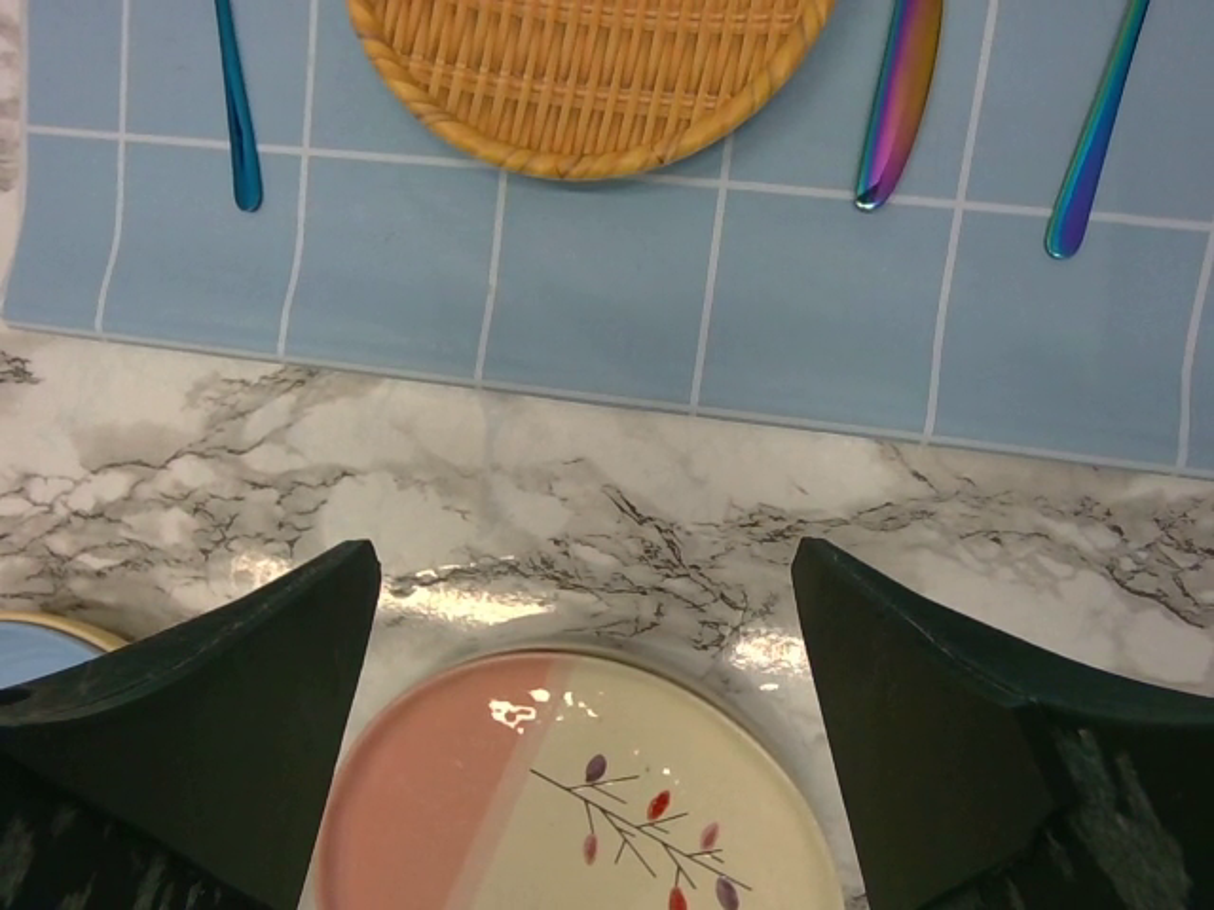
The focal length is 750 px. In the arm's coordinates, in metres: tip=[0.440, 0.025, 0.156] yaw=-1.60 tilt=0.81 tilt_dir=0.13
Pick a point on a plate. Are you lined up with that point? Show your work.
Plate: pixel (533, 778)
Where the gripper would land, going straight down: (654, 482)
Error right in the image ≈ -0.046 m
Error up in the image ≈ -0.114 m
Image right, in the arm's axes = (cos(yaw), sin(yaw)) = (cos(-1.60), sin(-1.60)) = (-0.029, -1.000)
Image up, in the arm's axes = (-sin(yaw), cos(yaw)) = (1.000, -0.029)
Move = error right * image right + error up * image up = -0.046 * (-0.029, -1.000) + (-0.114) * (1.000, -0.029) = (-0.113, 0.049) m
Target = tip + move = (0.440, 0.025) + (-0.113, 0.049) = (0.327, 0.074) m
Distance to move = sqrt((-0.113)^2 + 0.049^2) = 0.123 m
Lined up (within 0.02 m)? 0.123 >= 0.02, so no
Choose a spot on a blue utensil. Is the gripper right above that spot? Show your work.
Blue utensil: pixel (247, 169)
Where the gripper would land, going straight down: (654, 482)
Error right in the image ≈ -0.161 m
Error up in the image ≈ 0.125 m
Image right, in the arm's axes = (cos(yaw), sin(yaw)) = (cos(-1.60), sin(-1.60)) = (-0.029, -1.000)
Image up, in the arm's axes = (-sin(yaw), cos(yaw)) = (1.000, -0.029)
Move = error right * image right + error up * image up = -0.161 * (-0.029, -1.000) + 0.125 * (1.000, -0.029) = (0.130, 0.157) m
Target = tip + move = (0.440, 0.025) + (0.130, 0.157) = (0.570, 0.182) m
Distance to move = sqrt(0.130^2 + 0.157^2) = 0.204 m
Lined up (within 0.02 m)? 0.204 >= 0.02, so no
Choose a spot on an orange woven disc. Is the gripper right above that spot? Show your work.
Orange woven disc: pixel (571, 90)
Where the gripper would land, going straight down: (654, 482)
Error right in the image ≈ -0.025 m
Error up in the image ≈ 0.140 m
Image right, in the arm's axes = (cos(yaw), sin(yaw)) = (cos(-1.60), sin(-1.60)) = (-0.029, -1.000)
Image up, in the arm's axes = (-sin(yaw), cos(yaw)) = (1.000, -0.029)
Move = error right * image right + error up * image up = -0.025 * (-0.029, -1.000) + 0.140 * (1.000, -0.029) = (0.141, 0.021) m
Target = tip + move = (0.440, 0.025) + (0.141, 0.021) = (0.581, 0.046) m
Distance to move = sqrt(0.141^2 + 0.021^2) = 0.143 m
Lined up (within 0.02 m)? 0.143 >= 0.02, so no
